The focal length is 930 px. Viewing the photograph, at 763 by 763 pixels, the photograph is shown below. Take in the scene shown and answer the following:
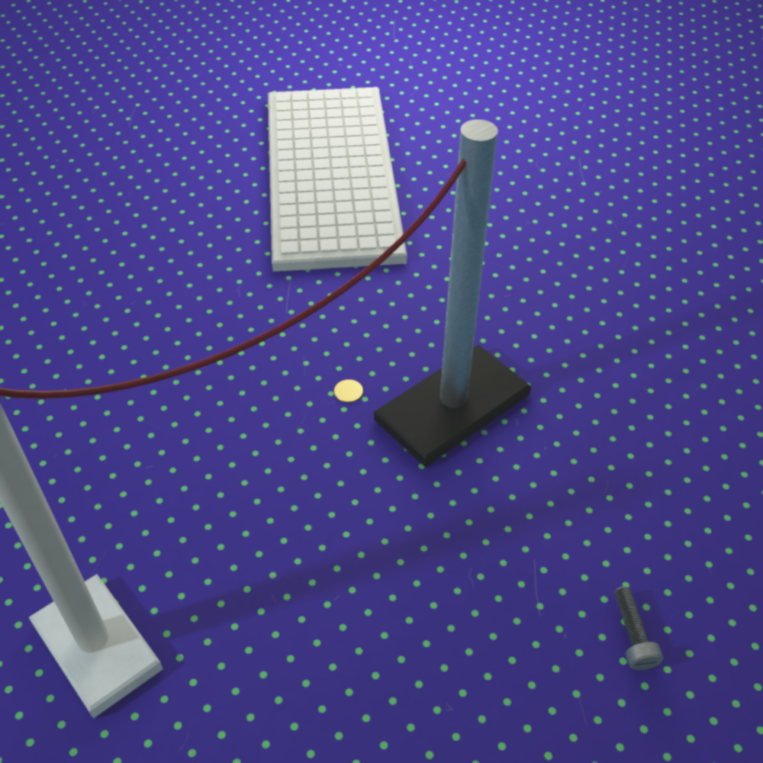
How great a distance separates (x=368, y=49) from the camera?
1179 mm

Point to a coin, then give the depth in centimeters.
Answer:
(348, 391), 79.8 centimeters

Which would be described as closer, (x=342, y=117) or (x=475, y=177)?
(x=475, y=177)

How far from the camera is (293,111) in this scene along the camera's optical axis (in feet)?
3.478

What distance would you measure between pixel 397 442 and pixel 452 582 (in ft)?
0.437

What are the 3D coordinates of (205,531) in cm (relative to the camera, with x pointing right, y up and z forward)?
(-13.4, -11.4, 70.7)

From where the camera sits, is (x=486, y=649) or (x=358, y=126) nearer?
(x=486, y=649)

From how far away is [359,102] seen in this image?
42.04 inches

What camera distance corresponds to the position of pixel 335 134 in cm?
102.5

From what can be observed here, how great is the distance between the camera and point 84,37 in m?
1.196

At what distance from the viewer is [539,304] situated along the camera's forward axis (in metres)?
0.872

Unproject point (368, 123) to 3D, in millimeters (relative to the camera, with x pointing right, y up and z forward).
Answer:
(-15, 288, 1039)

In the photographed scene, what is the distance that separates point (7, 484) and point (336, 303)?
439mm

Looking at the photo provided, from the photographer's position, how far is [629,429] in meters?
0.773

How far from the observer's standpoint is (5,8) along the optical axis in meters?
1.246

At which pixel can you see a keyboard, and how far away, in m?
(331, 181), 0.974 m

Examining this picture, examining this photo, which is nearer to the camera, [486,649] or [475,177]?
[475,177]

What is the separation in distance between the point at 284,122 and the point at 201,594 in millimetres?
578

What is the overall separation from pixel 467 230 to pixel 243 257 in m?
0.346
